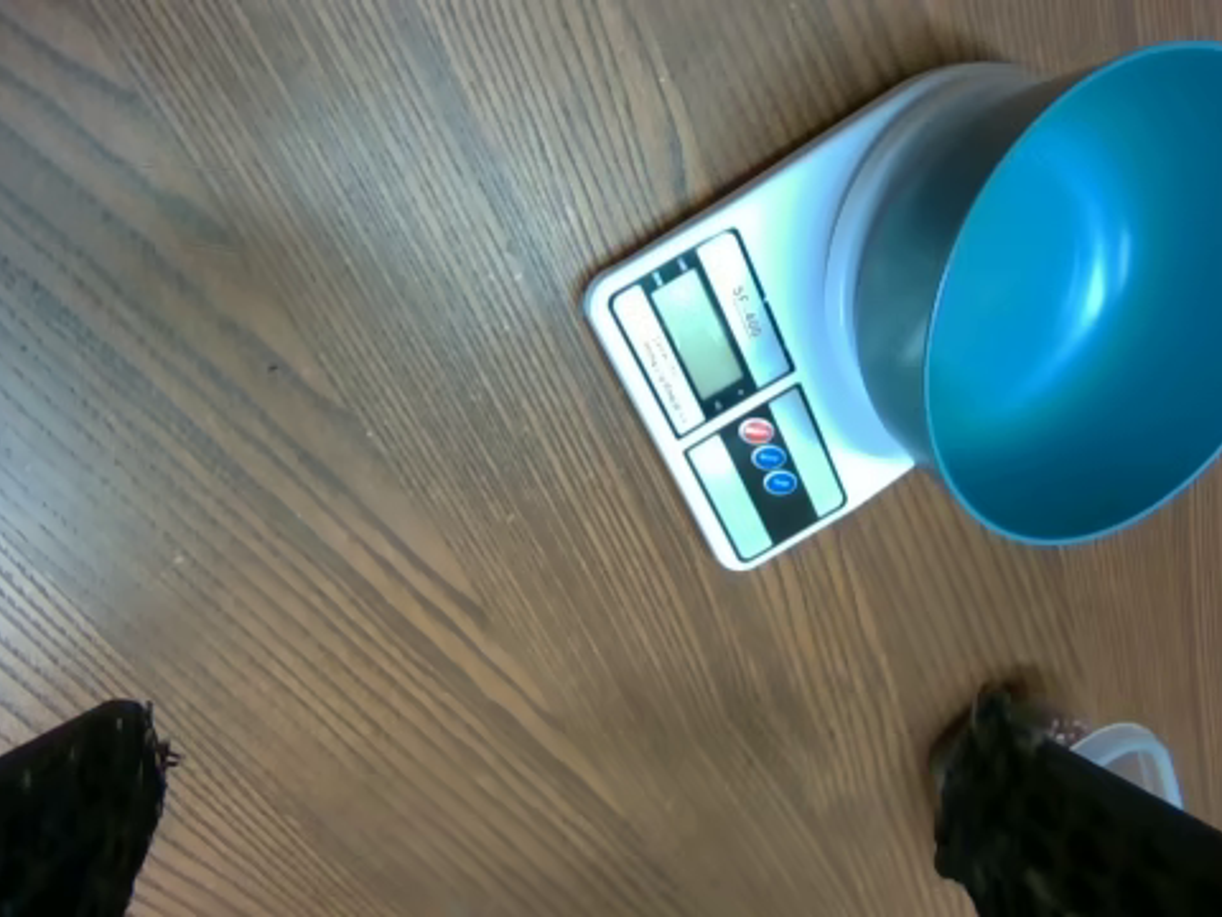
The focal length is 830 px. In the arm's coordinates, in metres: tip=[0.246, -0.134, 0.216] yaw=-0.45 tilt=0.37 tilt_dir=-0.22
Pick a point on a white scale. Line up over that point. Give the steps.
White scale: at (719, 314)
Spot straight below the gripper: (334, 335)
Offset right in the picture ≈ 0.142 m
Offset up in the picture ≈ 0.003 m
Picture right, in the arm's axes = (cos(yaw), sin(yaw)) = (cos(-0.45), sin(-0.45)) = (0.900, -0.435)
Picture up, in the arm's axes = (-sin(yaw), cos(yaw)) = (0.435, 0.900)
Move = offset right × picture right + offset up × picture up = 0.142 × (0.900, -0.435) + 0.003 × (0.435, 0.900) = (0.129, -0.059) m
New position = tip + move = (0.246, -0.134) + (0.129, -0.059) = (0.375, -0.193) m
Distance to move = √(0.129² + (-0.059)²) = 0.142 m
Lined up before moving (within 0.02 m)? 0.142 ≥ 0.02, so no
